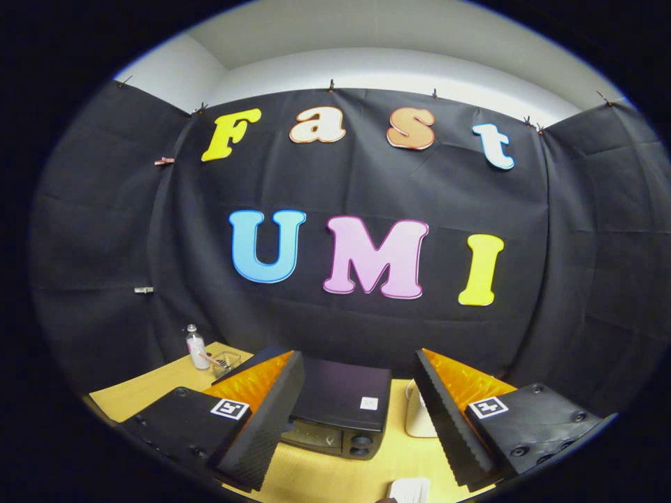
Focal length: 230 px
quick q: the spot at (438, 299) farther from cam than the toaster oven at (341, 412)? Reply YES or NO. YES
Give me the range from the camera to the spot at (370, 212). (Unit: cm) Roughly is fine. 80
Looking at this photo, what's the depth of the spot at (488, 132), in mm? 725
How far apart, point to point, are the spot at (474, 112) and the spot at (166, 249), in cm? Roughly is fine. 166
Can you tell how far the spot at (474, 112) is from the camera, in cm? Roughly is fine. 73
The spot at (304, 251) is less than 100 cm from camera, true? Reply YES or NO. YES
